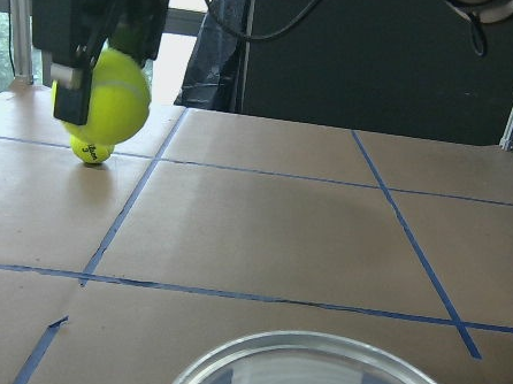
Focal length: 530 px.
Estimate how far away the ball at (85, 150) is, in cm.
80.9
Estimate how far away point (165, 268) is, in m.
0.596
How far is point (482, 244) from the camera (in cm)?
77.3
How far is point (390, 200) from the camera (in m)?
0.888
